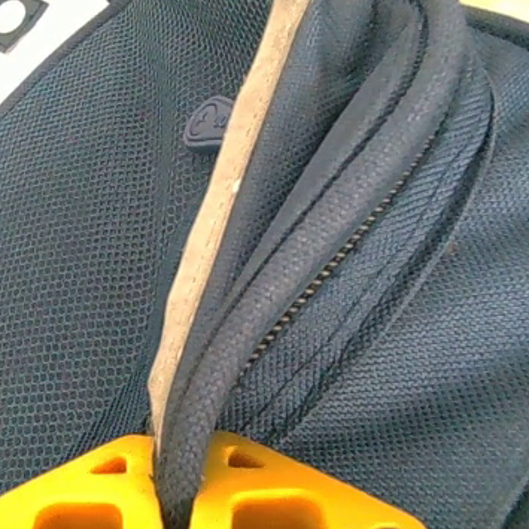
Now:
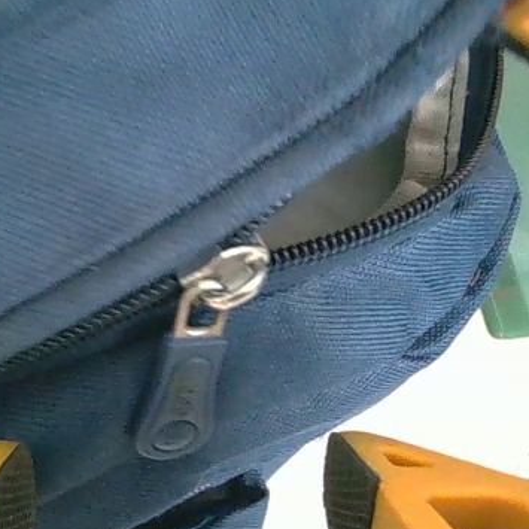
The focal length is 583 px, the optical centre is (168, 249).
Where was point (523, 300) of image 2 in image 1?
out of view
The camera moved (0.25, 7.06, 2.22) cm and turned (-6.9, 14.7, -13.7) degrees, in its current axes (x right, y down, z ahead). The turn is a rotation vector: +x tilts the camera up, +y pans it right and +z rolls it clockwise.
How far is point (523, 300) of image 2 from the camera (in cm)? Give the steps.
Match in image 1: out of view, so can't triangulate
Depth ≈ 28.7 cm
